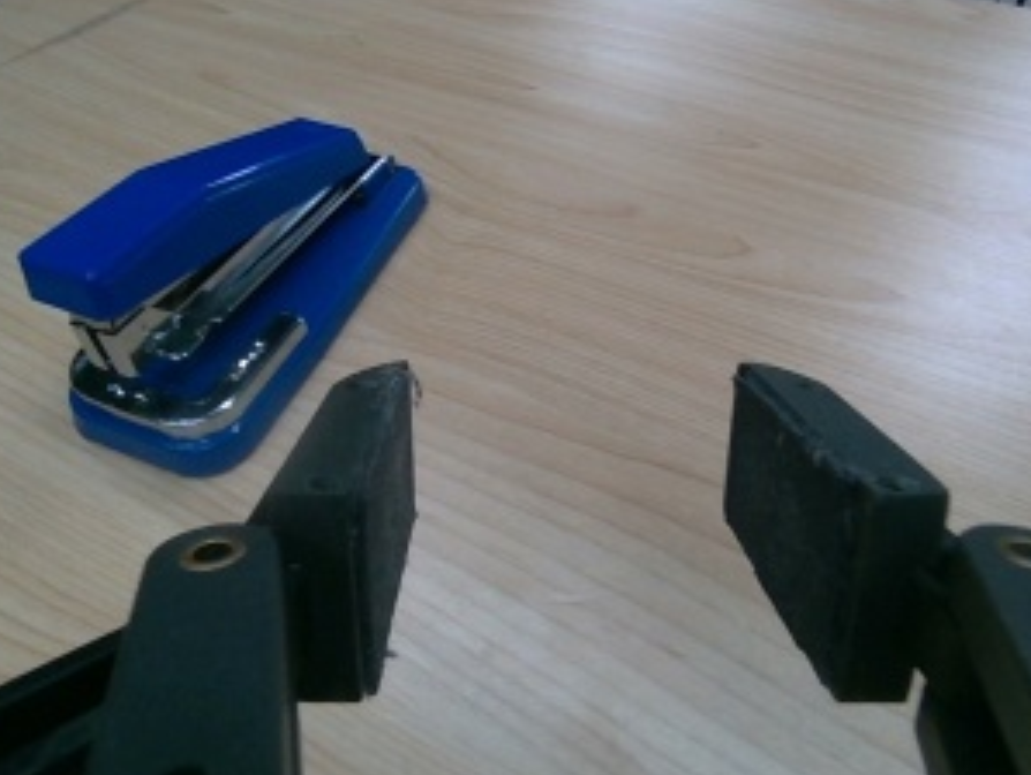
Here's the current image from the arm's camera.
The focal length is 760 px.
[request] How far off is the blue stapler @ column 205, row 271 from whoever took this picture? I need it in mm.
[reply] Roughly 202 millimetres from the viewpoint.
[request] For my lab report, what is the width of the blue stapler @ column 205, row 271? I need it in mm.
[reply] 69 millimetres, roughly.
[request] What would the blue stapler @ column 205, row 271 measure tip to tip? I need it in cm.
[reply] It's 11.2 centimetres long.
